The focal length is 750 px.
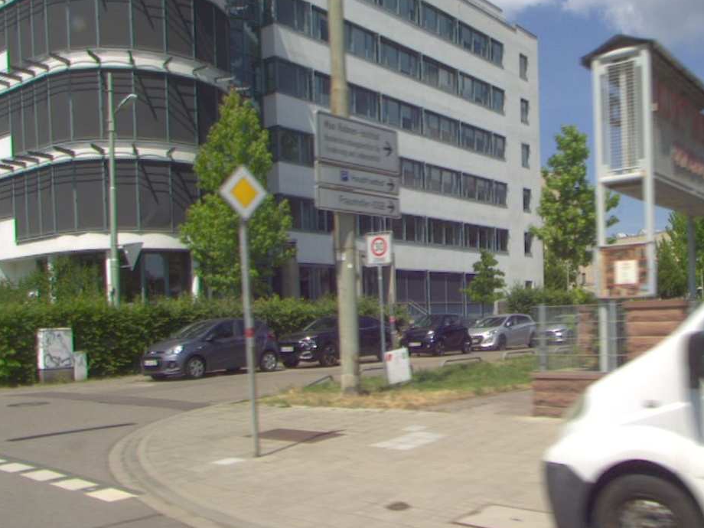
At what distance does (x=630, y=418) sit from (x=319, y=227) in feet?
113

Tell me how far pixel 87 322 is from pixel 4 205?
1324 centimetres

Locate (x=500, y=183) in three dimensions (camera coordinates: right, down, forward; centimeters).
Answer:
(1031, -536, 5137)

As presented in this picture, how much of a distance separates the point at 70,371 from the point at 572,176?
13.9 meters

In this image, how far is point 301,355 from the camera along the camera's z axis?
2201 cm

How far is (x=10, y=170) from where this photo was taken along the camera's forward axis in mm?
31258

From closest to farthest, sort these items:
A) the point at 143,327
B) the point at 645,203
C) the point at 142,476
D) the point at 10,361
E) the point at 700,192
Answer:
the point at 142,476 < the point at 645,203 < the point at 700,192 < the point at 10,361 < the point at 143,327

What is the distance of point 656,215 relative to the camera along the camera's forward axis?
9042mm

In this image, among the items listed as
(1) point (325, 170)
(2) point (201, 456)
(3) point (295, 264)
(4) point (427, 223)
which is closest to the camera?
(2) point (201, 456)

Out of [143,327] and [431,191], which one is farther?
[431,191]

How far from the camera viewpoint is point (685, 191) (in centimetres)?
1021

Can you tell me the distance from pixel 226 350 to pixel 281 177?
17537 millimetres

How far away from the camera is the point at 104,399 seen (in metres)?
15.3

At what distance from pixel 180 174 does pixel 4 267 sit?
9.04 meters

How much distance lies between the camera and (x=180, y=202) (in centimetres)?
2895

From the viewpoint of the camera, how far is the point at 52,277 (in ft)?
78.7

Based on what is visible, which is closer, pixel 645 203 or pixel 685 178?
pixel 645 203

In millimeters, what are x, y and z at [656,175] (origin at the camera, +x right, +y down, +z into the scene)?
(3824, -1082, 9171)

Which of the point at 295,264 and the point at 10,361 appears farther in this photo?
the point at 295,264

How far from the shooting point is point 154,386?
58.7ft

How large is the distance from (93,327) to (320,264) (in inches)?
704

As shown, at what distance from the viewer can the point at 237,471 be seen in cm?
756

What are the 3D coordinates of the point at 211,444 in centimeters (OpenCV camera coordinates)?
(-168, 213, 932)
